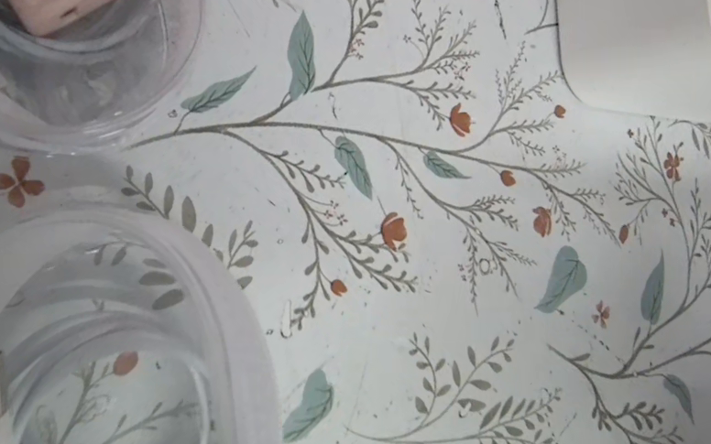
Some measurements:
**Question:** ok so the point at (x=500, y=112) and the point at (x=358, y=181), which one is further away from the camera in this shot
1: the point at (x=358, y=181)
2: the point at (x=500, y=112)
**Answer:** 2

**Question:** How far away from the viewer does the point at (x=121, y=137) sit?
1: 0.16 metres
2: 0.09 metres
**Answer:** 1

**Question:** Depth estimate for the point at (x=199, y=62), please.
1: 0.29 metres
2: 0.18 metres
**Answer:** 2

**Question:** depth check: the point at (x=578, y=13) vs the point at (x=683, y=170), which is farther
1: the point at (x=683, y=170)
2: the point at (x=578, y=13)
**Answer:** 1

